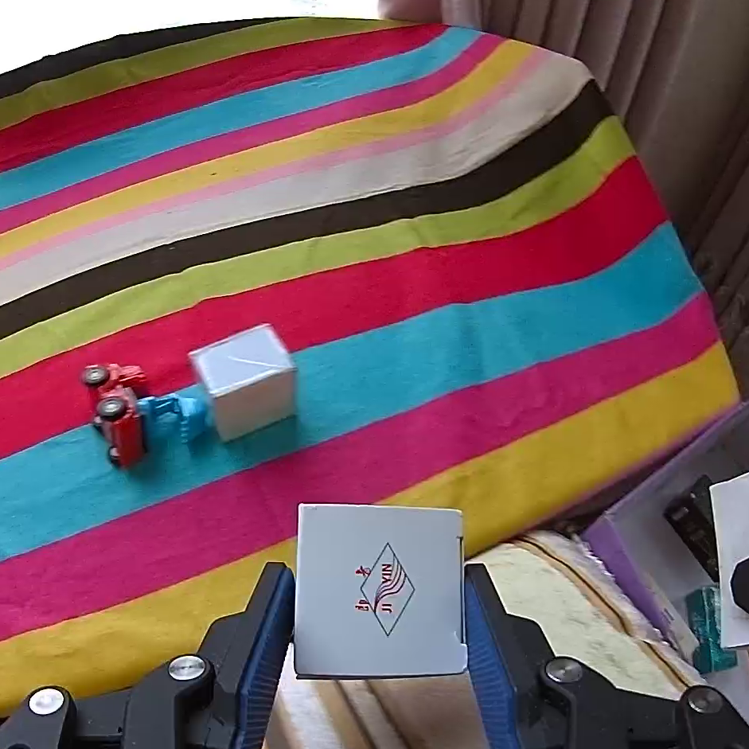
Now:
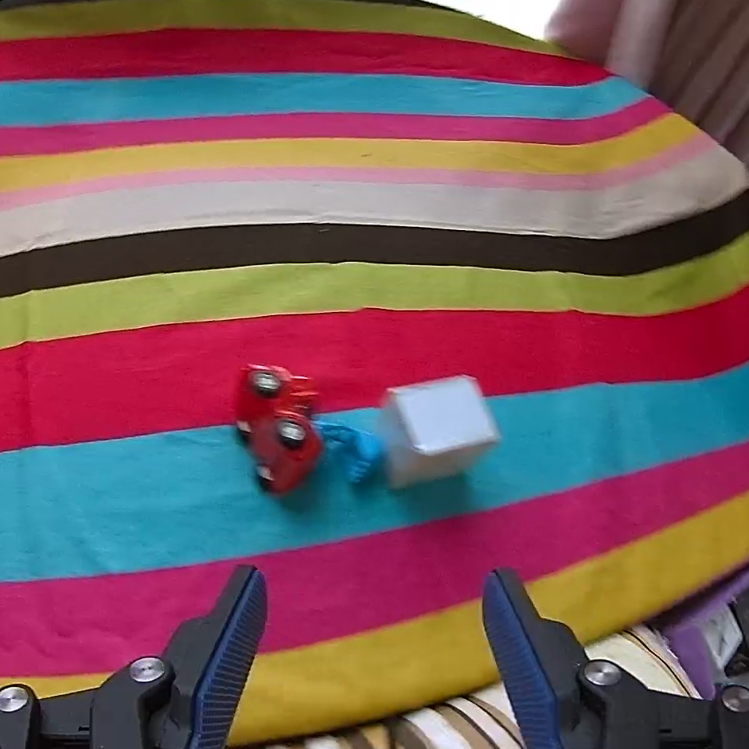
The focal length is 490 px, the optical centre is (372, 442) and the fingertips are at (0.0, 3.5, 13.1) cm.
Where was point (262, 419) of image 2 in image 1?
[97, 405]
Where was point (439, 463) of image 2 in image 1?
[242, 405]
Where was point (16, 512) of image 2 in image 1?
out of view
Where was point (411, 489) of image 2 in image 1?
[241, 438]
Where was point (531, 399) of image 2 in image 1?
[371, 335]
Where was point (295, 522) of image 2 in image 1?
[143, 488]
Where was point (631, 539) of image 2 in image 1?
[501, 443]
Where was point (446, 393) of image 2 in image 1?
[243, 343]
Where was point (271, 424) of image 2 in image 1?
[100, 407]
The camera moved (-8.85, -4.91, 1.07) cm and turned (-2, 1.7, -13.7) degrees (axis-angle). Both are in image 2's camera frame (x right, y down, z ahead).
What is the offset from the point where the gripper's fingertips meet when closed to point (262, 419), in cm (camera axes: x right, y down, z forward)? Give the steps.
Match in image 1: (97, 405)
Lens distortion: too large to triangulate
Estimated depth ≈ 20.1 cm
Right of the camera = (x - centre x) × depth / focal length = (262 - 372) × 20.1 / 490 = -4.5 cm
Down from the camera = (y - centre y) × depth / focal length = (419 - 442) × 20.1 / 490 = -0.9 cm
Offset = (right, down, depth) - fingertips = (-4.5, -0.9, 20.1) - (0.0, 3.5, 13.1) = (-4.5, -4.4, 7.0) cm
Between the fingers? no
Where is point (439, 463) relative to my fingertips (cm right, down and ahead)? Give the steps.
Match in image 1: (242, 405)
Lens distortion: small
With the camera's turn undone = (242, 405) rotated by (2, -1.7, 13.7) degrees = (241, 356)
Parallax in x = 241 - 439 = -198 px
Pixels from centre = 241 - 372 = -131 px
Depth = (focal length × move right - pixels from centre × move ahead) / parallax = (490 × (-8.85) - (-131) × 1.07) / (-198) = (-4336.5 - (-140.17)) / (-198) = -4196.33 / (-198) = 21.2 cm
Right of the camera = (x - centre x) × depth / focal length = (439 - 372) × 21.2 / 490 = 2.9 cm
Down from the camera = (y - centre y) × depth / focal length = (463 - 442) × 21.2 / 490 = 0.9 cm
Offset = (right, down, depth) - fingertips = (2.9, 0.9, 21.2) - (0.0, 3.5, 13.1) = (2.9, -2.6, 8.1) cm
Between the fingers? no
